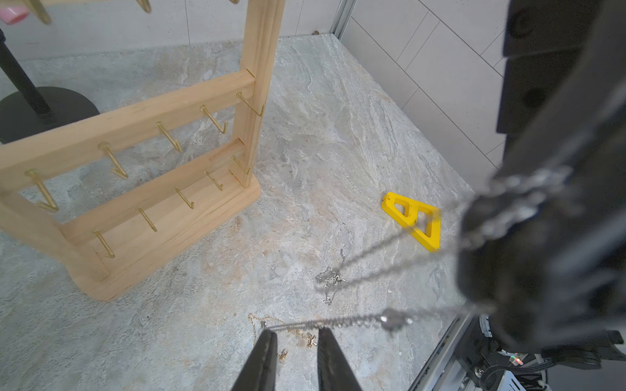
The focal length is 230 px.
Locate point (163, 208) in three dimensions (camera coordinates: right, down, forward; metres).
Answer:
(-0.200, 0.016, 0.293)

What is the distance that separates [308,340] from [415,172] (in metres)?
0.413

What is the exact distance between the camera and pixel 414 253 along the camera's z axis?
16.89 inches

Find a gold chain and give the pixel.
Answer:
(310, 340)

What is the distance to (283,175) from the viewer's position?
407mm

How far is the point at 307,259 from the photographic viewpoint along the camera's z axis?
0.348 metres

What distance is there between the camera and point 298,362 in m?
0.279

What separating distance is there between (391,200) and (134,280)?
422mm

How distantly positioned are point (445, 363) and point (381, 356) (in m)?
0.107

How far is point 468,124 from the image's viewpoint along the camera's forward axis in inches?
23.34

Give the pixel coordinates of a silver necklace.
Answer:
[334, 322]

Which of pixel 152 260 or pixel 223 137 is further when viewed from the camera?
pixel 223 137

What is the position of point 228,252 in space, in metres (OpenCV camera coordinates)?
(-0.119, 0.075, 0.311)

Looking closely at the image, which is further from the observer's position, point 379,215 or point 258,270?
point 379,215

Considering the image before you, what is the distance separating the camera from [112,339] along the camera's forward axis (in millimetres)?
225

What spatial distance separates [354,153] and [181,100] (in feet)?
1.234

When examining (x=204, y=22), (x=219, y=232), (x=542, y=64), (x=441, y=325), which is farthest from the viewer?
(x=204, y=22)

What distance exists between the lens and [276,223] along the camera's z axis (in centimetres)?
35.7

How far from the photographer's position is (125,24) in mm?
408
